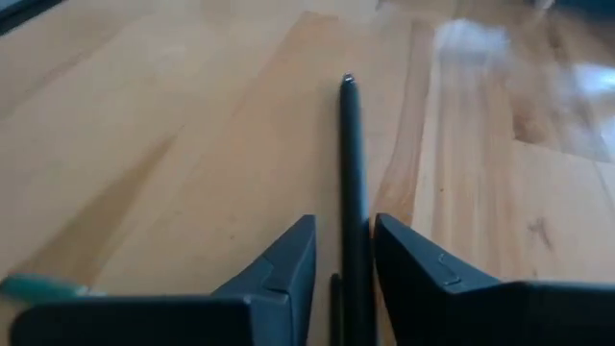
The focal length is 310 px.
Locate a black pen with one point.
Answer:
(351, 183)

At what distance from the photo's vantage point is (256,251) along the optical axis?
7.1 centimetres

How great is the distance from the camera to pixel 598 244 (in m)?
0.08

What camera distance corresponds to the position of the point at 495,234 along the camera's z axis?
0.08 m
